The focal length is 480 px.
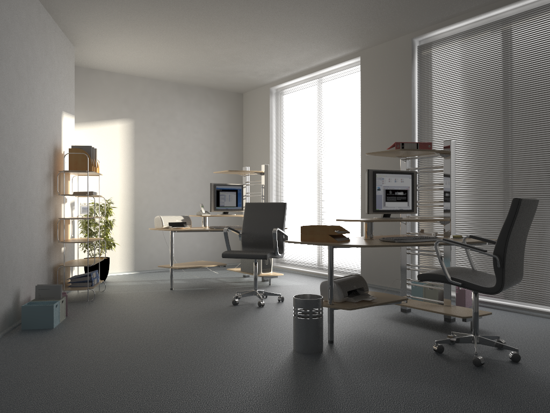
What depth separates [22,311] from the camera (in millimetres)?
3869

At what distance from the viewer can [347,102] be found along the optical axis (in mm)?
6567

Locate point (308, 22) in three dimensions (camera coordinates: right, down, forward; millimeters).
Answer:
(357, -1990, 5153)

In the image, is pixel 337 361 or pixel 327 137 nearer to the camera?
pixel 337 361

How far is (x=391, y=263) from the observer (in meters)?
5.70

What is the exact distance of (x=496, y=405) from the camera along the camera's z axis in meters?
2.38

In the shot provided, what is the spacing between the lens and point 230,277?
678 centimetres

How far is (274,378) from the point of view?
2.76 meters

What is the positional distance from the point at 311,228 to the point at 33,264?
8.81 feet

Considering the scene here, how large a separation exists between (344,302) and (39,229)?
3035 mm

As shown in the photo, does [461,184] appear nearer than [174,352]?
No

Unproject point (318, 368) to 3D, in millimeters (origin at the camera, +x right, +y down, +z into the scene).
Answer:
(270, 995, 2937)

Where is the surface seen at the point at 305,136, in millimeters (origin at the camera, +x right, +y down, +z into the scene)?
(452, -1036, 7095)

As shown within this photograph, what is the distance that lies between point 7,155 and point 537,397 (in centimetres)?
403

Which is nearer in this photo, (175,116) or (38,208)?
(38,208)

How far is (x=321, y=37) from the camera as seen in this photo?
5.63 meters

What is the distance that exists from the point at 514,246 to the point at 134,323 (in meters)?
3.01

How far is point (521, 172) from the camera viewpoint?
453 cm

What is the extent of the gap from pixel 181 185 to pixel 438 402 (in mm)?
5906

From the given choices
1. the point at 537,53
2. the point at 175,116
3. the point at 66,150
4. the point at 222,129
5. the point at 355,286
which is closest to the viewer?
the point at 355,286

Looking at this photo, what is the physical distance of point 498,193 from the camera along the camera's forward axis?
4.72 metres

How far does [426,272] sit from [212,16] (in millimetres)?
3438

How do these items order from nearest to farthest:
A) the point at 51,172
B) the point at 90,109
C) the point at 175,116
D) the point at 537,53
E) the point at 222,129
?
the point at 537,53 → the point at 51,172 → the point at 90,109 → the point at 175,116 → the point at 222,129
